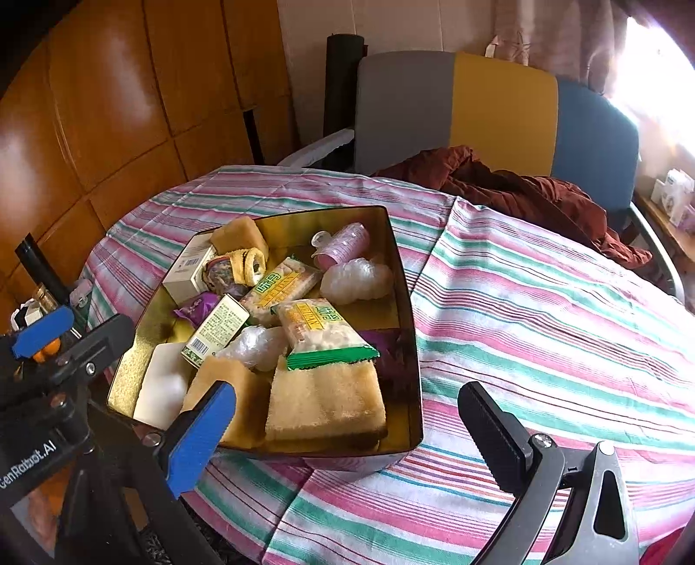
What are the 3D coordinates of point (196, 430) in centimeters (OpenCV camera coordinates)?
(-5.1, 4.3, 7.4)

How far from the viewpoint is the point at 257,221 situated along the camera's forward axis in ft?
1.079

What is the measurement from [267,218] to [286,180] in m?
0.264

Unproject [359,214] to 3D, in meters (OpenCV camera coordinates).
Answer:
(0.016, -0.110, 0.318)

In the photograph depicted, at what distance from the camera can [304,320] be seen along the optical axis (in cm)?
20.4

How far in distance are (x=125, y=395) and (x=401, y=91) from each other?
1.093m

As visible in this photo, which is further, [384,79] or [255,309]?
[384,79]

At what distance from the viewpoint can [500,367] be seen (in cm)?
21.0

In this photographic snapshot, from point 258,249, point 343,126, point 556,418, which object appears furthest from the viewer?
point 343,126

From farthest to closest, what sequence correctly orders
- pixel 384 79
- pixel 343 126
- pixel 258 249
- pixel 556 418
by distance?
pixel 343 126, pixel 384 79, pixel 258 249, pixel 556 418

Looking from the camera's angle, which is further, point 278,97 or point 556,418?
point 278,97

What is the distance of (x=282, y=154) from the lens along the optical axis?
1231 millimetres

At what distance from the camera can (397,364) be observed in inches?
7.58

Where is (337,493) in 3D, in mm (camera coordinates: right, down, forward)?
(-6, 136, 157)

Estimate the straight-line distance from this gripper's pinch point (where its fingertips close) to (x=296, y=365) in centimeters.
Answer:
5.2

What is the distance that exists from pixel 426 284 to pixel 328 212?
14.8 cm

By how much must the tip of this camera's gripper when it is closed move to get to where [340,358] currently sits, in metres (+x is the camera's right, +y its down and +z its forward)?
(-0.004, 0.000, 0.044)

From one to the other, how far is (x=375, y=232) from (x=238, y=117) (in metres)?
1.057

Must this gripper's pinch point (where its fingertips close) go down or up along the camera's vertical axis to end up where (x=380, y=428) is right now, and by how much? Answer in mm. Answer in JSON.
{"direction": "down", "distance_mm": 36}

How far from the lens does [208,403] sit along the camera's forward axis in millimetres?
86

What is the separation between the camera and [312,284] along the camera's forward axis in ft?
0.951

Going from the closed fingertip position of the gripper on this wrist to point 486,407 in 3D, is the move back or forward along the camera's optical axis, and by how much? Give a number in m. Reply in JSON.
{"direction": "back", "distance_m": 0.046}

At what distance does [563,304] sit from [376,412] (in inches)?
10.96

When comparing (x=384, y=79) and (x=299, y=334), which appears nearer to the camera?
(x=299, y=334)

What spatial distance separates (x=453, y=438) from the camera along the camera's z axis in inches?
6.91

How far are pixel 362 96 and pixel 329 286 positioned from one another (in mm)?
948

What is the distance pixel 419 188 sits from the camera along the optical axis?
454mm
